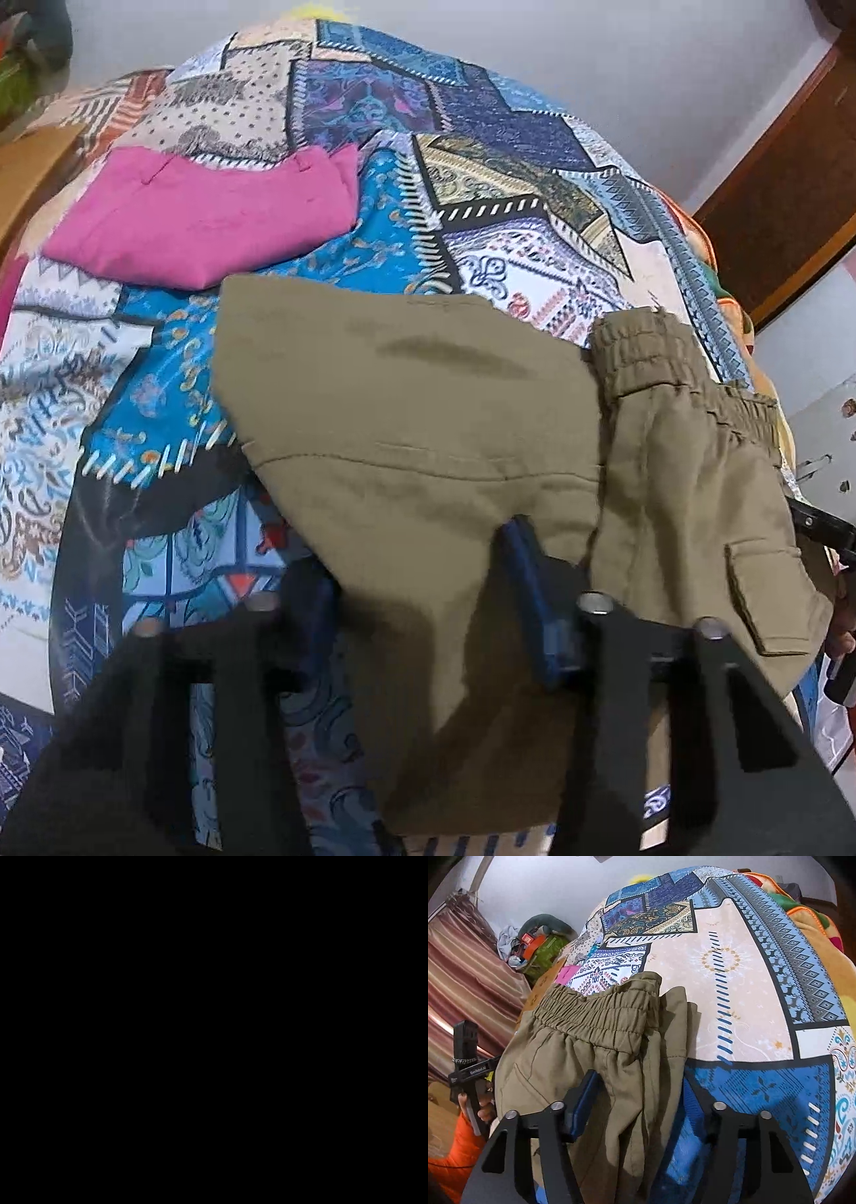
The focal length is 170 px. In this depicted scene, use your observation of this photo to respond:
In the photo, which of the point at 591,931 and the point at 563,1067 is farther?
the point at 591,931

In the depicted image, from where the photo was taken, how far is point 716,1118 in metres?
0.063

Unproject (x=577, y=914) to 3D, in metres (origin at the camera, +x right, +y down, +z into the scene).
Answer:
(-0.590, -1.176, 1.246)

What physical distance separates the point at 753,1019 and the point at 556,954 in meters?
1.730

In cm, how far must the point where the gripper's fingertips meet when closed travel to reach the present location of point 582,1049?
5.1

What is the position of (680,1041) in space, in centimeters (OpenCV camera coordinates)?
(3.2, 0.6, 12.2)

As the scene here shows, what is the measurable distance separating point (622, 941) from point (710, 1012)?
0.207 meters

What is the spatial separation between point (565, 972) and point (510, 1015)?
1320 millimetres

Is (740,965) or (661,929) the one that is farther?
(661,929)

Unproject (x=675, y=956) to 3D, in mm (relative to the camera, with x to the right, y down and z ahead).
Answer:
(54, -109, 214)

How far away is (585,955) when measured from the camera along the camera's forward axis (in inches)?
21.41

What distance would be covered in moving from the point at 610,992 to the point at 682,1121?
12.4 centimetres

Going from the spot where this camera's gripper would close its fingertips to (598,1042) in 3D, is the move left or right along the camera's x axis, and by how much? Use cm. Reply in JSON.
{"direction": "left", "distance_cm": 3.2}

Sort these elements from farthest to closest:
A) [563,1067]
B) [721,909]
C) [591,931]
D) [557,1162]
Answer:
1. [591,931]
2. [721,909]
3. [563,1067]
4. [557,1162]

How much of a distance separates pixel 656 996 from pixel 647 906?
48.9 centimetres

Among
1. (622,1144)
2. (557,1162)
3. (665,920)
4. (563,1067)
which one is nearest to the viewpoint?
(557,1162)

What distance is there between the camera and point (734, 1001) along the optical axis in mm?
146

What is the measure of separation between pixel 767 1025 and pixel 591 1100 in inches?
6.05

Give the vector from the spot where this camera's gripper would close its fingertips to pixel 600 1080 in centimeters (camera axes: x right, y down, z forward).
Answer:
(-2.7, -0.3, -1.8)

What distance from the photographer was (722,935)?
197 mm

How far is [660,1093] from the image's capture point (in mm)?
105

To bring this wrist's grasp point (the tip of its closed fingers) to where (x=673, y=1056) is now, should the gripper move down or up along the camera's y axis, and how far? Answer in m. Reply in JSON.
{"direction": "up", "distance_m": 0.020}

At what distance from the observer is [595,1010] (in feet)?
0.477

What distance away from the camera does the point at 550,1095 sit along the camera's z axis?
4.47 inches

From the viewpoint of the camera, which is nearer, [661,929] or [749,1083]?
[749,1083]

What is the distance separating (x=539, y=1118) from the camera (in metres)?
0.061

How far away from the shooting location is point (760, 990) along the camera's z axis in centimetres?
13.5
